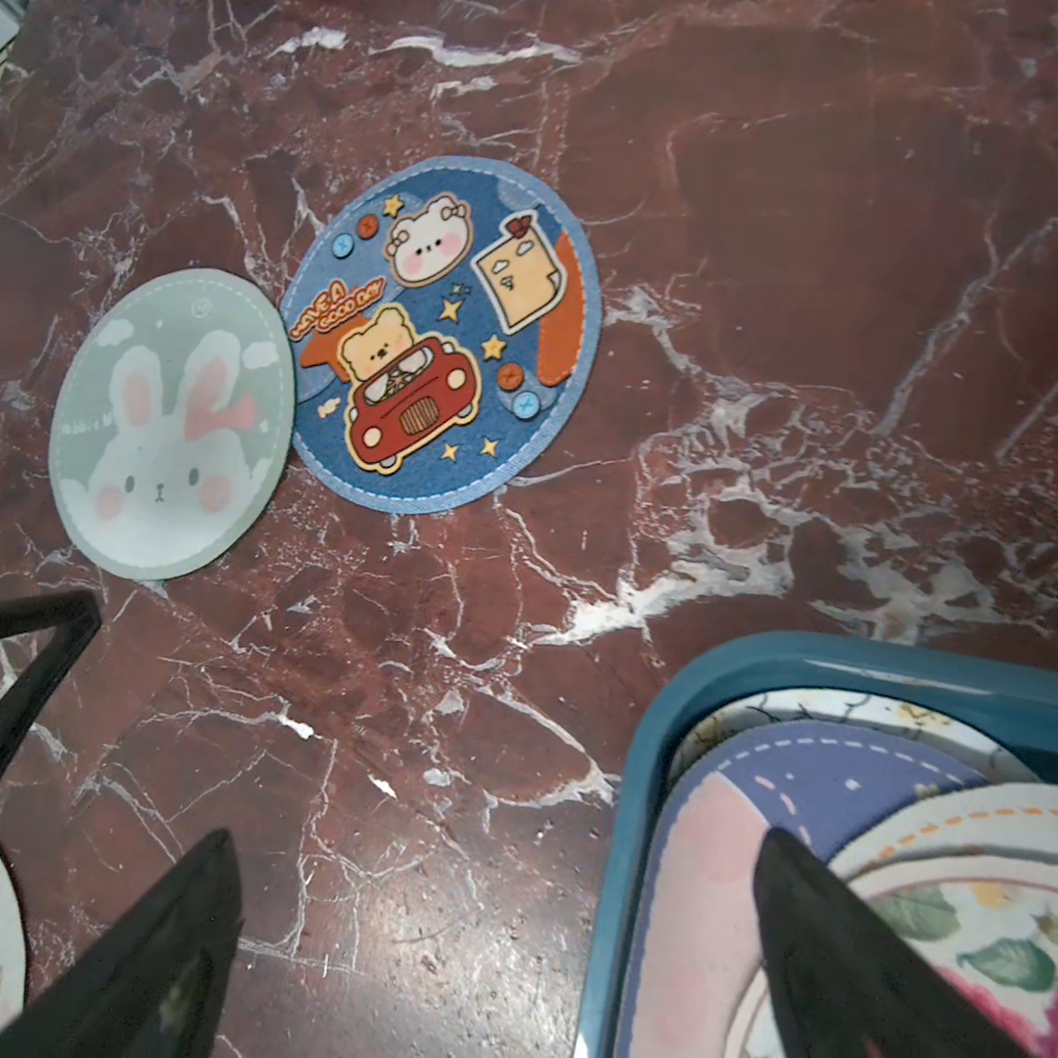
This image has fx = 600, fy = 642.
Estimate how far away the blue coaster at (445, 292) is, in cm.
31.4
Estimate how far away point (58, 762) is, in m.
0.337
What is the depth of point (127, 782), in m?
0.322
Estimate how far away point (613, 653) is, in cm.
26.1
